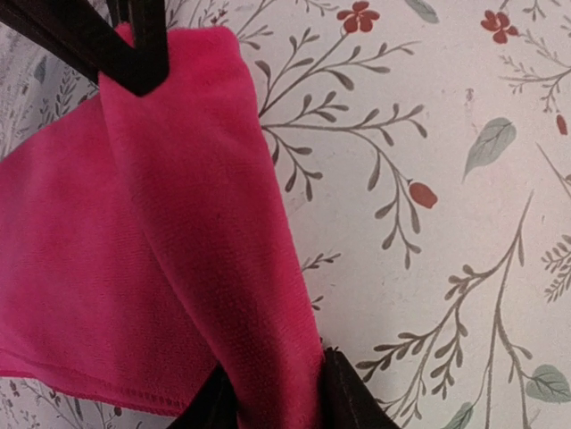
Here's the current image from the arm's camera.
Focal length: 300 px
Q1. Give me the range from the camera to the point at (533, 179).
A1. I'd estimate 8 cm.

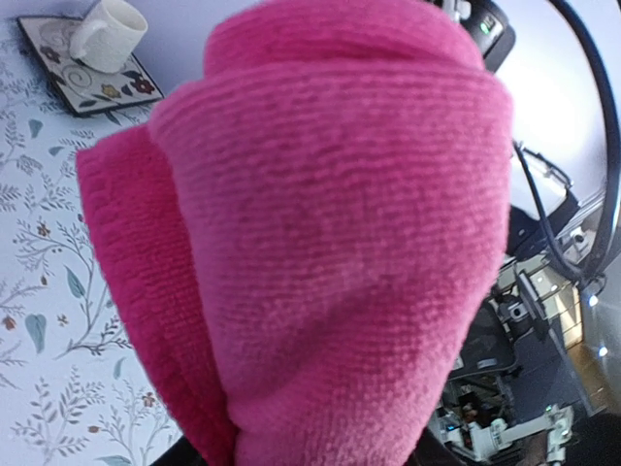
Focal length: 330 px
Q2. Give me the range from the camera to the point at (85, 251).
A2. I'd estimate 27 cm.

